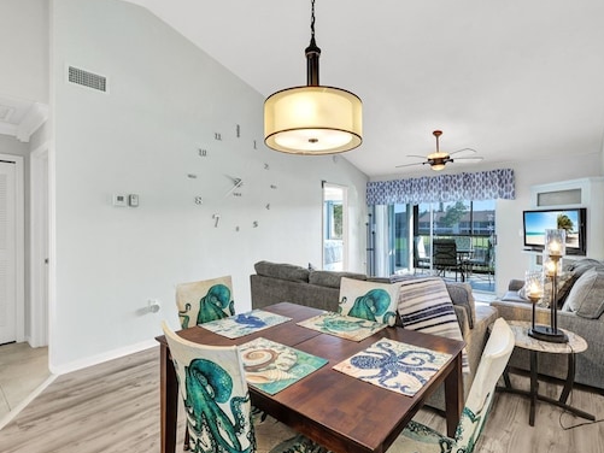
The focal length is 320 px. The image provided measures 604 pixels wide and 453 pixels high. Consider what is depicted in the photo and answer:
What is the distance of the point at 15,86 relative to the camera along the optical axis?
9.35ft

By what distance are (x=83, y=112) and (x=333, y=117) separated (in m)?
2.78

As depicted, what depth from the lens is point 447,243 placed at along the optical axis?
6357 mm

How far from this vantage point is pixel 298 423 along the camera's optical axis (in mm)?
1046

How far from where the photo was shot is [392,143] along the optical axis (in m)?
5.34

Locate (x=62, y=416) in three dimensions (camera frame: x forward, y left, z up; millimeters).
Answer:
(2290, 1639, -1307)

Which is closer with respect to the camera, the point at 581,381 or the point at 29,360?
the point at 581,381

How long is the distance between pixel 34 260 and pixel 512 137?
20.5 feet

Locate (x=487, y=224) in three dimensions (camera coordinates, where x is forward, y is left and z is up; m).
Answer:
(6.00, -3.63, 0.03)

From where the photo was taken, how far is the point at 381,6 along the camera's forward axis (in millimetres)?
2789

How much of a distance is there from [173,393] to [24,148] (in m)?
3.54

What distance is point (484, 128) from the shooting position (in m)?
4.37

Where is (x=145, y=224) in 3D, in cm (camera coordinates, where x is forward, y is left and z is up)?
(350, 166, 2)

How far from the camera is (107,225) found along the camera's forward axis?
10.6 feet

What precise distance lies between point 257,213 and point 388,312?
318 cm

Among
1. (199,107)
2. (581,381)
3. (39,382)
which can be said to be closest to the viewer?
(581,381)

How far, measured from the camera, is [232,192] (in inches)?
171

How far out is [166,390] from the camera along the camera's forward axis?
1614 millimetres

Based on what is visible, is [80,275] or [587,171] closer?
[80,275]

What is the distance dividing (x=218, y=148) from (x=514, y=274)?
5.32 metres

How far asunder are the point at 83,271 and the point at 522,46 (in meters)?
4.61

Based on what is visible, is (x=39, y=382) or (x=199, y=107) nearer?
(x=39, y=382)

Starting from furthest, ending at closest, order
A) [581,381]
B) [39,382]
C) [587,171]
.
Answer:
1. [587,171]
2. [39,382]
3. [581,381]
